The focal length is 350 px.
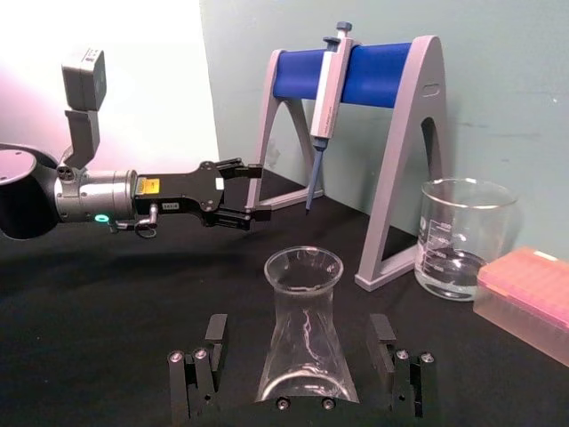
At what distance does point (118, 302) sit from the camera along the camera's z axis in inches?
16.28

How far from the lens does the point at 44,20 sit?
2.780 feet

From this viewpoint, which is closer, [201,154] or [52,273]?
[52,273]

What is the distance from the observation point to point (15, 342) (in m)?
0.362

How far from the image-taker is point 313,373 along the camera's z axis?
200 mm

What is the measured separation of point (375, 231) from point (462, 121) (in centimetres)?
17.9

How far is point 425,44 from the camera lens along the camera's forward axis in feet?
1.122

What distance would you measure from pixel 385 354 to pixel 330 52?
0.373 m

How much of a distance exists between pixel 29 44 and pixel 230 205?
2.205 feet

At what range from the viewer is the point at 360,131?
1.935 ft

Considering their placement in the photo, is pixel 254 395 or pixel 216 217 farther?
pixel 216 217

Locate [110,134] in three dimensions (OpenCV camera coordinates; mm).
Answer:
(-494, -227, 1001)

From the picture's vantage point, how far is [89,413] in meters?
0.282

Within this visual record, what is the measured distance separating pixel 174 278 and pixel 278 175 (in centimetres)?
44.8

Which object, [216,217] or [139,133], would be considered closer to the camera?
[216,217]

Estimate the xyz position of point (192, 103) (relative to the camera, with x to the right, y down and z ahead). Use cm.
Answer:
(-27.6, -33.8, 107.4)

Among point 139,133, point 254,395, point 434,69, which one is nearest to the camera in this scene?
point 254,395

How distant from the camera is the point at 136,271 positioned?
1.562 feet

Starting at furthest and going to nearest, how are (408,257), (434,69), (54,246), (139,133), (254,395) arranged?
(139,133) > (54,246) > (408,257) > (434,69) > (254,395)

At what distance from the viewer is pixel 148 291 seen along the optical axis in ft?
1.422

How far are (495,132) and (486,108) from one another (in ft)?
0.094

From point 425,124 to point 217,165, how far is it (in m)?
0.248

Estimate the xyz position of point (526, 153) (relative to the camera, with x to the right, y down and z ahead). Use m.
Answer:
(0.266, -0.065, 0.377)
